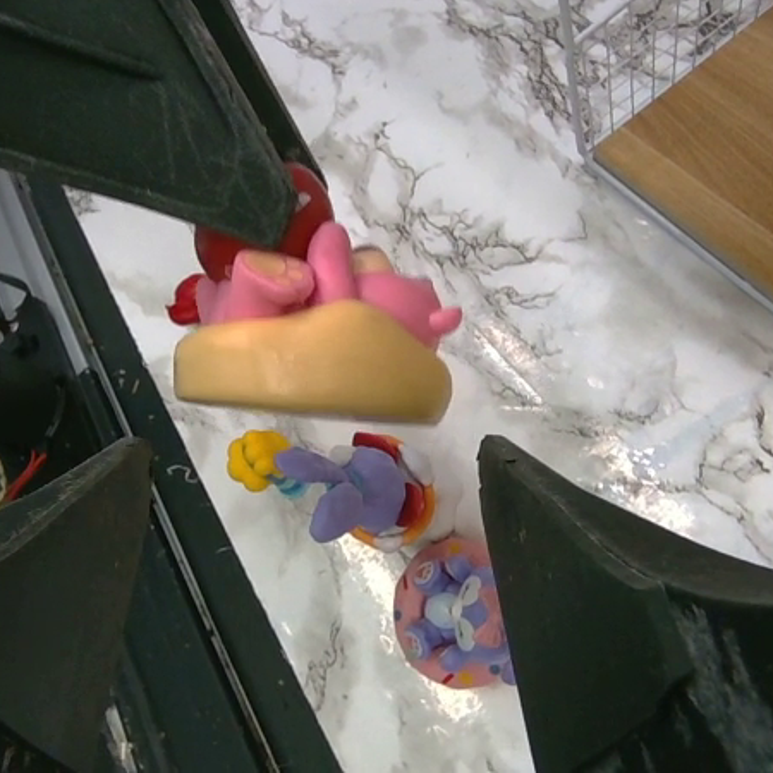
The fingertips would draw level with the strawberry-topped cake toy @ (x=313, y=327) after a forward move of six millimetres.
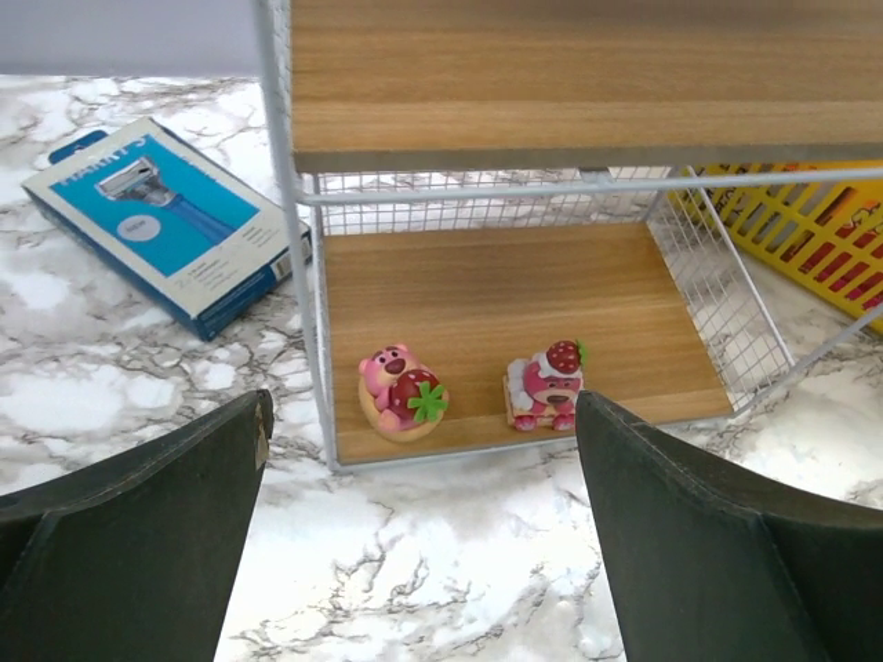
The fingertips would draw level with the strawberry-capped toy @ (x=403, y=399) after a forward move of ninety-six millimetres.
